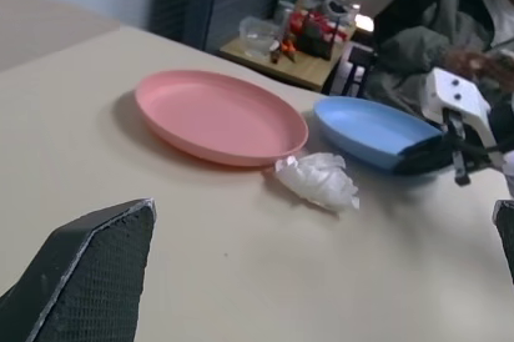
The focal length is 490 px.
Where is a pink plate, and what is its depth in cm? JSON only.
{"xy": [217, 117], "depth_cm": 55.8}
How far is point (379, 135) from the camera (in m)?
0.649
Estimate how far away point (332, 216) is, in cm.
46.0
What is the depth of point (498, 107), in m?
0.478
